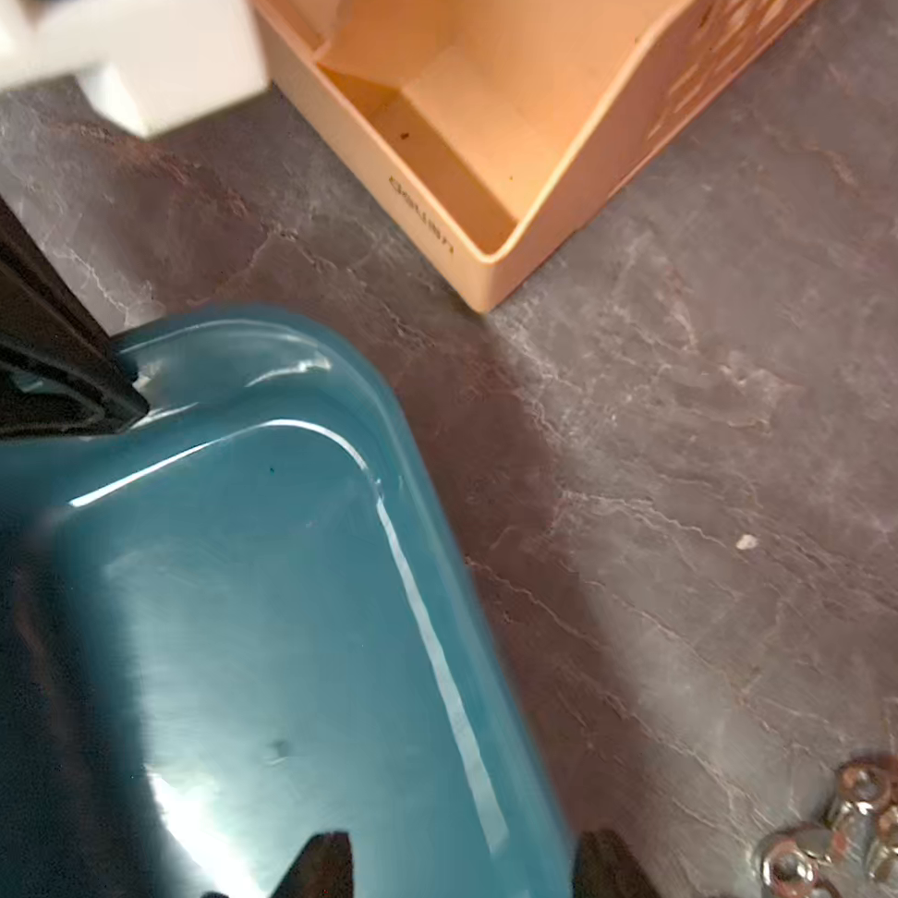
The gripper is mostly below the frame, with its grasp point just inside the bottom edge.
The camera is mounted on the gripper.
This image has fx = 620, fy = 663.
From the fingertips, how would one move along the gripper's axes to arrive at the storage box at (492, 94)?
1: 12 millimeters to the right, 117 millimeters down and 215 millimeters forward
2: 12 millimeters to the right, 117 millimeters up and 215 millimeters forward
Answer: 2
